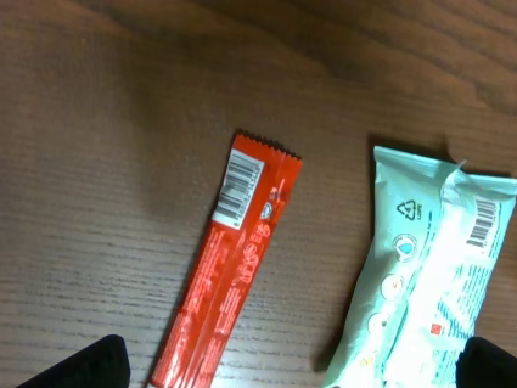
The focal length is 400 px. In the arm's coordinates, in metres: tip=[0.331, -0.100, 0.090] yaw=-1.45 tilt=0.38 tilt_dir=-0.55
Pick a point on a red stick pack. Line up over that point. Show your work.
Red stick pack: pixel (264, 166)
Spot straight below the gripper: (239, 261)
Error right in the picture ≈ 0.012 m
Error up in the picture ≈ 0.044 m
Picture right, in the arm's axes = (cos(yaw), sin(yaw)) = (cos(-1.45), sin(-1.45)) = (0.121, -0.993)
Picture up, in the arm's axes = (-sin(yaw), cos(yaw)) = (0.993, 0.121)
Move = error right · picture right + error up · picture up = 0.012 · (0.121, -0.993) + 0.044 · (0.993, 0.121) = (0.045, -0.007) m
Target = tip + move = (0.331, -0.100) + (0.045, -0.007) = (0.376, -0.107) m
Distance to move = √(0.045² + (-0.007)²) = 0.046 m
Lined up already (within 0.02 m)? 0.046 ≥ 0.02, so no
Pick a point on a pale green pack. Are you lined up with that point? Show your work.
Pale green pack: pixel (445, 208)
Spot straight below the gripper: (239, 261)
Error right in the picture ≈ 0.094 m
Error up in the picture ≈ 0.025 m
Picture right, in the arm's axes = (cos(yaw), sin(yaw)) = (cos(-1.45), sin(-1.45)) = (0.121, -0.993)
Picture up, in the arm's axes = (-sin(yaw), cos(yaw)) = (0.993, 0.121)
Move = error right · picture right + error up · picture up = 0.094 · (0.121, -0.993) + 0.025 · (0.993, 0.121) = (0.036, -0.090) m
Target = tip + move = (0.331, -0.100) + (0.036, -0.090) = (0.367, -0.190) m
Distance to move = √(0.036² + (-0.090)²) = 0.097 m
Lined up (within 0.02 m)? 0.097 ≥ 0.02, so no
